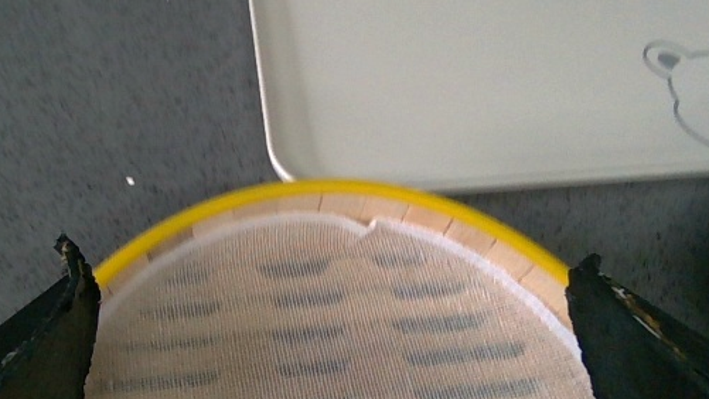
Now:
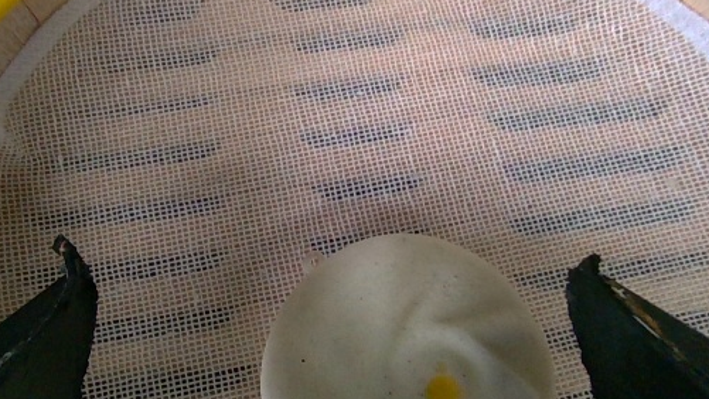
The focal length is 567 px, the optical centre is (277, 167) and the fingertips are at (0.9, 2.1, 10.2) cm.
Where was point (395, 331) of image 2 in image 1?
out of view
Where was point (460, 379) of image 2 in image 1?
out of view
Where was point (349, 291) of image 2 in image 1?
out of view
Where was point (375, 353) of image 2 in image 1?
out of view
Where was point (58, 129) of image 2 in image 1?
[112, 360]
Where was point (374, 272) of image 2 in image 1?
out of view
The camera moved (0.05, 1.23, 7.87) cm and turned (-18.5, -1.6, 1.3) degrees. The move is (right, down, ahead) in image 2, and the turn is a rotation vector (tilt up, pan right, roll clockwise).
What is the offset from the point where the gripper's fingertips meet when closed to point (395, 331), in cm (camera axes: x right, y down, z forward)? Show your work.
Match in image 1: out of view, so can't triangulate
Depth ≈ 9.7 cm
Right of the camera = (x - centre x) × depth / focal length = (395 - 277) × 9.7 / 567 = 2.0 cm
Down from the camera = (y - centre y) × depth / focal length = (331 - 167) × 9.7 / 567 = 2.8 cm
Offset = (right, down, depth) - fingertips = (2.0, 2.8, 9.7) - (0.9, 2.1, 10.2) = (1.1, 0.7, -0.5) cm
Between the fingers? yes
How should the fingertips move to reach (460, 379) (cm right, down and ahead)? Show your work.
Match in image 1: out of view, so can't triangulate
Depth ≈ 9.2 cm
Right of the camera = (x - centre x) × depth / focal length = (460 - 277) × 9.2 / 567 = 3.0 cm
Down from the camera = (y - centre y) × depth / focal length = (379 - 167) × 9.2 / 567 = 3.4 cm
Offset = (right, down, depth) - fingertips = (3.0, 3.4, 9.2) - (0.9, 2.1, 10.2) = (2.1, 1.3, -1.0) cm
Between the fingers? maybe
